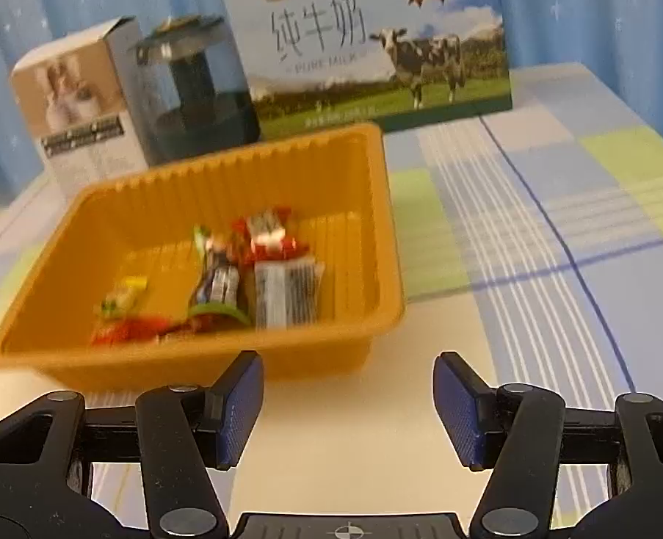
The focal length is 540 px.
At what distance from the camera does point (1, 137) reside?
3.790 feet

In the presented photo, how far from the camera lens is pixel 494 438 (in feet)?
0.315

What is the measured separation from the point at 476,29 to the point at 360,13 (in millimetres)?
119

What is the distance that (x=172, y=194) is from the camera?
0.450 metres

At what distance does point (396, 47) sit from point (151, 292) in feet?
1.101

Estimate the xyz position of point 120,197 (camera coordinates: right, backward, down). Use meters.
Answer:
(-0.185, -0.455, -0.061)

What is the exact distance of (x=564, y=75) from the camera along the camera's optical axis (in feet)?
2.007

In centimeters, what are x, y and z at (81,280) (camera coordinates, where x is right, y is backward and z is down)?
(-20.5, -41.8, 1.1)

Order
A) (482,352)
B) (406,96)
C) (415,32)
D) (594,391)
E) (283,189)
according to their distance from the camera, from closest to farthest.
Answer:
1. (594,391)
2. (482,352)
3. (283,189)
4. (415,32)
5. (406,96)

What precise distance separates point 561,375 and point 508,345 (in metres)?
0.040

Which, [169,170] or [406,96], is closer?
[169,170]

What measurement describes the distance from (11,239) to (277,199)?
0.378 m

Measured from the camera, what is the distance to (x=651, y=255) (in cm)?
33.5

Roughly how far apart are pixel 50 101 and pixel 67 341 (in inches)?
12.68

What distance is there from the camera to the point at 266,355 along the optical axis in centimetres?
30.0

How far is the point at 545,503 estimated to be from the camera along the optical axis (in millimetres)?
62

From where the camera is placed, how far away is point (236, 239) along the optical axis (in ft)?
1.374

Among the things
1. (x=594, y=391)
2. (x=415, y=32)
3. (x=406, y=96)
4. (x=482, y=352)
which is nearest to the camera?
(x=594, y=391)

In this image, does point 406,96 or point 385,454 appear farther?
point 406,96

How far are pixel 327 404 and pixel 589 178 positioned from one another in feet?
0.948

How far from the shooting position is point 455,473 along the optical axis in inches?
10.16

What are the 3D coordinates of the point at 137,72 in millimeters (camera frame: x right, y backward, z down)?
(-228, -584, -226)
